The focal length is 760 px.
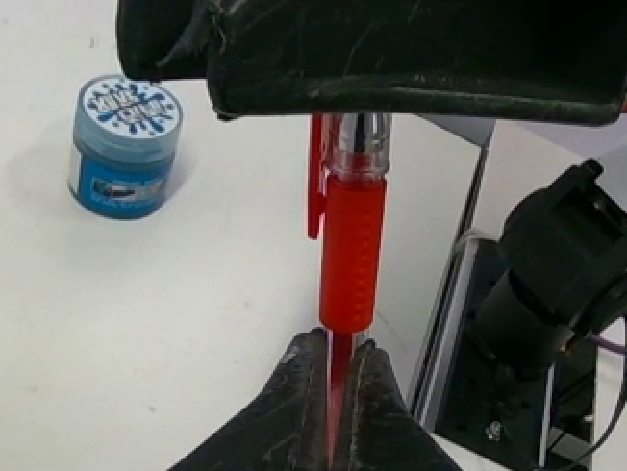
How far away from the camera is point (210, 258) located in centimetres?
51.2

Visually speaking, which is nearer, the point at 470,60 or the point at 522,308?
the point at 470,60

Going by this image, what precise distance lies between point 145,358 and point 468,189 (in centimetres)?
34.0

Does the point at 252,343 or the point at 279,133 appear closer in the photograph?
the point at 252,343

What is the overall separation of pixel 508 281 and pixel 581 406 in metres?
0.118

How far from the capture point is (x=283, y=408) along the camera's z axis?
0.345 ft

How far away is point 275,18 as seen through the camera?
9.3 cm

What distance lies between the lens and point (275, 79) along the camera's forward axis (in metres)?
0.096

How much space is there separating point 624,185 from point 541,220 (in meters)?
0.051

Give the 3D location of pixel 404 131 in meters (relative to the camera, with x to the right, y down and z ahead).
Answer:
(0.084, -0.094, 0.693)

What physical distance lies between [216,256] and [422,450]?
0.433m

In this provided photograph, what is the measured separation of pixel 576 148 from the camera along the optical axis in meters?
0.740

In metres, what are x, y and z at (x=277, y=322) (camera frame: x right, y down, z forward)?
(-0.023, 0.057, 0.494)

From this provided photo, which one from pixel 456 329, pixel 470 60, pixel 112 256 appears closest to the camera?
pixel 470 60

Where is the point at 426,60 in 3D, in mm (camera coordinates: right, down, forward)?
(17, -26, 113)

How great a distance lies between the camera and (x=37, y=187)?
0.510m

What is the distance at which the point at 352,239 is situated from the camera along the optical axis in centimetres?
13.2

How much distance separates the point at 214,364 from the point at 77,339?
0.259 feet

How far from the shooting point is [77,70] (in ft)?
1.982

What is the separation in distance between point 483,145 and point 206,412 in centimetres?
42.7

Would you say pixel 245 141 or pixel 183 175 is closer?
pixel 183 175

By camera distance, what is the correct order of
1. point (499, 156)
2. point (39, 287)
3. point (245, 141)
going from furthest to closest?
point (499, 156), point (245, 141), point (39, 287)

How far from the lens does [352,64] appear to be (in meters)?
0.103
